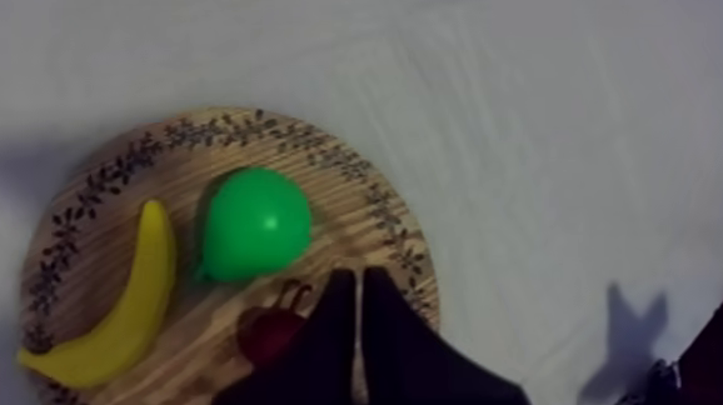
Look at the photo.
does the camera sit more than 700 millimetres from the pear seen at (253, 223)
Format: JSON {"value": false}
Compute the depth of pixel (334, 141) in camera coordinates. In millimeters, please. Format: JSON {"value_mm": 382}
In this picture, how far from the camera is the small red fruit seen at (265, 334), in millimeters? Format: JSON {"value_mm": 319}
